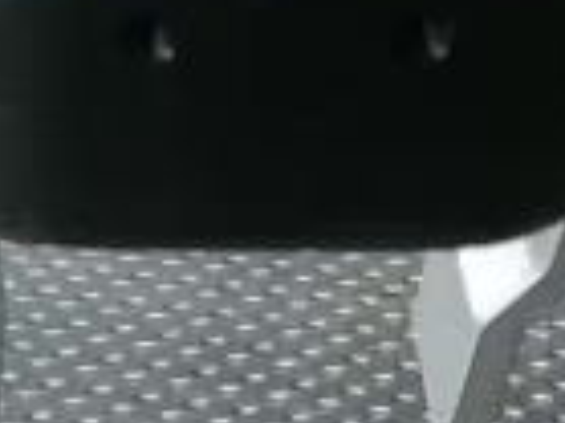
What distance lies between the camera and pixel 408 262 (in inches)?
22.39

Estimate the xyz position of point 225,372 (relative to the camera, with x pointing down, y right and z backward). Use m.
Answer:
(0.065, -0.023, -0.503)

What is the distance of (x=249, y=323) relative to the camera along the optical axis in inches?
20.90

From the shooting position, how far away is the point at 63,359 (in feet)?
1.658

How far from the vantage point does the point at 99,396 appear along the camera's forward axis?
0.489 m

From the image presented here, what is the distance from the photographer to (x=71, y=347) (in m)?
0.512

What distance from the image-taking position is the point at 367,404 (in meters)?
0.491

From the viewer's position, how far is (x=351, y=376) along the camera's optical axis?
50.5 centimetres

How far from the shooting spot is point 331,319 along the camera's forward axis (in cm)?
53.5

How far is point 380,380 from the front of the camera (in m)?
0.506
